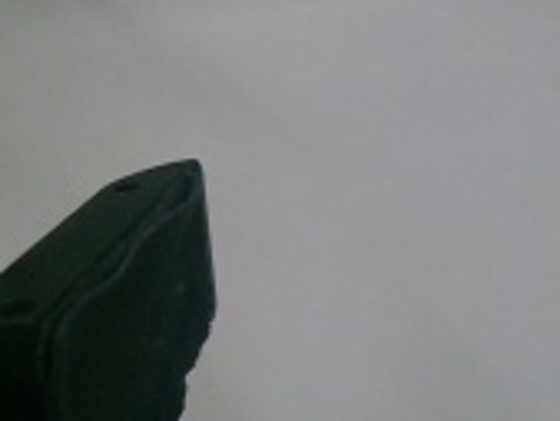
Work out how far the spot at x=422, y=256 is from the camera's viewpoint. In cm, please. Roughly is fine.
It's about 25 cm away.
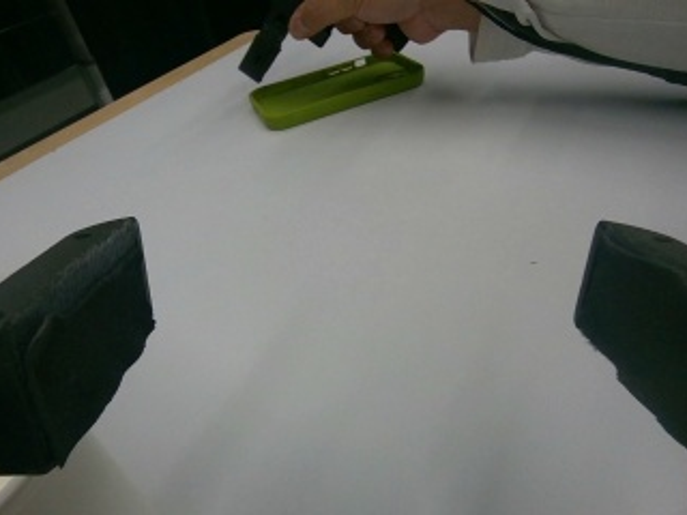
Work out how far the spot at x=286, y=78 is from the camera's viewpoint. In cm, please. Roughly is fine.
It's about 48 cm away.
